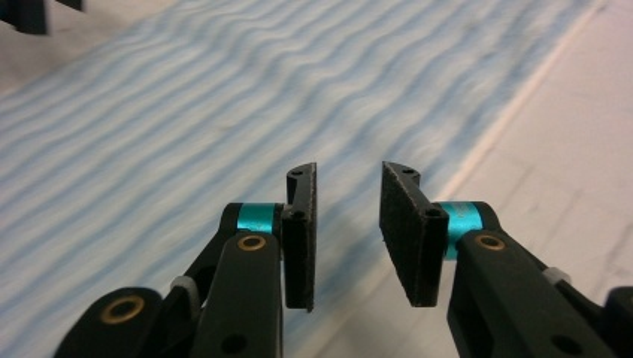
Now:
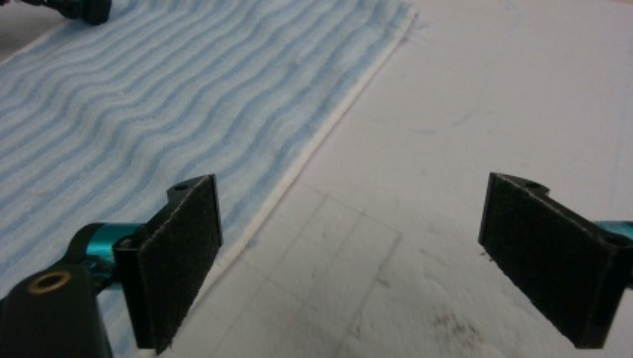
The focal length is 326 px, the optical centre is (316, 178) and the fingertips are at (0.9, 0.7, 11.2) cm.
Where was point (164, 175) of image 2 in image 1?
[348, 123]
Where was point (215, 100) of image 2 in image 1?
[391, 55]
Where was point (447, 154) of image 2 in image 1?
out of view
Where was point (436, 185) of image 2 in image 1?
out of view
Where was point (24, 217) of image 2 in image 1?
[210, 148]
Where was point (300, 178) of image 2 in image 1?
[500, 144]
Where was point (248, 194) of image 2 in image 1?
[443, 153]
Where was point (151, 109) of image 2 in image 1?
[321, 58]
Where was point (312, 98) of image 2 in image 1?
[500, 64]
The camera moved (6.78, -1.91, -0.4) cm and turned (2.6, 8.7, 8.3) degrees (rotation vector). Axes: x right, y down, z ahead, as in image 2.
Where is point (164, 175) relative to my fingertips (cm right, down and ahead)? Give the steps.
In image 1: (348, 123)
Lens distortion: small
With the camera's turn undone = (348, 123) rotated by (-2.6, -8.7, -8.3) degrees = (291, 138)
Parallax in x = 291 - 164 = 127 px
Pixels from centre = 291 - 316 = -25 px
Depth = (focal length * move right - pixels from centre * move ahead) / parallax = (326 * 6.78 - (-25) * (-0.4)) / 127 = (2210.28 - 10) / 127 = 2200.28 / 127 = 17.3 cm
Right of the camera = (x - centre x) * depth / focal length = (164 - 316) * 17.3 / 326 = -8.1 cm
Down from the camera = (y - centre y) * depth / focal length = (175 - 178) * 17.3 / 326 = -0.2 cm
Offset = (right, down, depth) - fingertips = (-8.1, -0.2, 17.3) - (0.9, 0.7, 11.2) = (-9.0, -0.9, 6.1) cm
Is that point where the fingertips would close? no
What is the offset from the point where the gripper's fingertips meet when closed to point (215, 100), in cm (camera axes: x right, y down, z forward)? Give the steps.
In image 1: (391, 55)
Lens distortion: small
With the camera's turn undone = (391, 55) rotated by (-2.6, -8.7, -8.3) degrees = (323, 68)
Parallax in x = 323 - 215 = 108 px
Pixels from centre = 323 - 316 = 7 px
Depth = (focal length * move right - pixels from centre * move ahead) / parallax = (326 * 6.78 - 7 * (-0.4)) / 108 = (2210.28 - (-2.8)) / 108 = 2213.08 / 108 = 20.5 cm
Right of the camera = (x - centre x) * depth / focal length = (215 - 316) * 20.5 / 326 = -6.4 cm
Down from the camera = (y - centre y) * depth / focal length = (100 - 178) * 20.5 / 326 = -4.9 cm
Offset = (right, down, depth) - fingertips = (-6.4, -4.9, 20.5) - (0.9, 0.7, 11.2) = (-7.3, -5.6, 9.3) cm
Is that point where the fingertips would close? no
